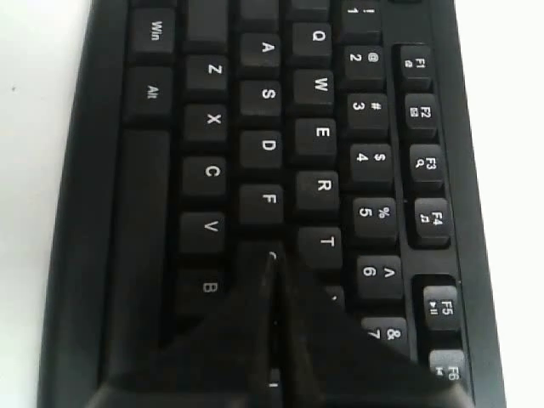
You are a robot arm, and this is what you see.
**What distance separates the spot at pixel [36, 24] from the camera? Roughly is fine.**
7 in

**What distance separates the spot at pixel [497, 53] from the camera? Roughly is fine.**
7 in

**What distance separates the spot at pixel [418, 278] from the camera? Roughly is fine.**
5 in

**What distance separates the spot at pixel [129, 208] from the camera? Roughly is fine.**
5 in

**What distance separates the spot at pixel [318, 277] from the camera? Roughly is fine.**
5 in

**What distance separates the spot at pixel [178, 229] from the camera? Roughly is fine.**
5 in

